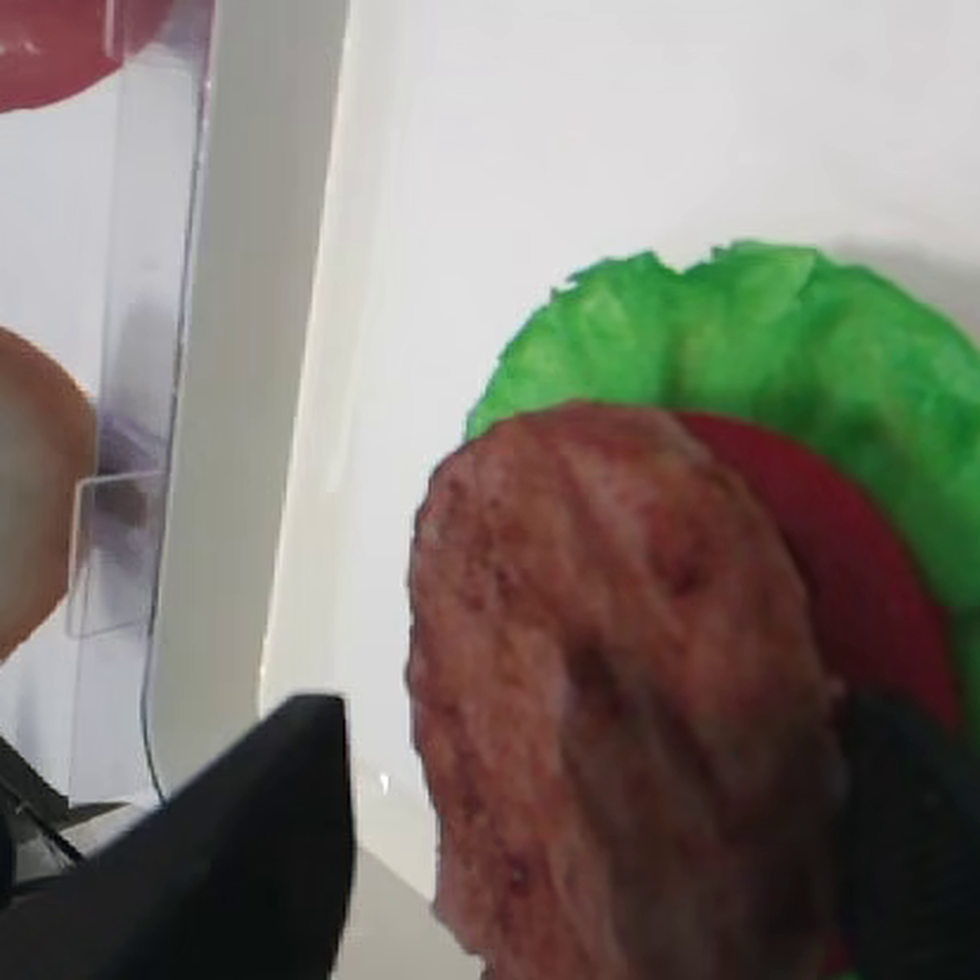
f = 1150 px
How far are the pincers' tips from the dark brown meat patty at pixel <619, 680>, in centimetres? about 1.1 centimetres
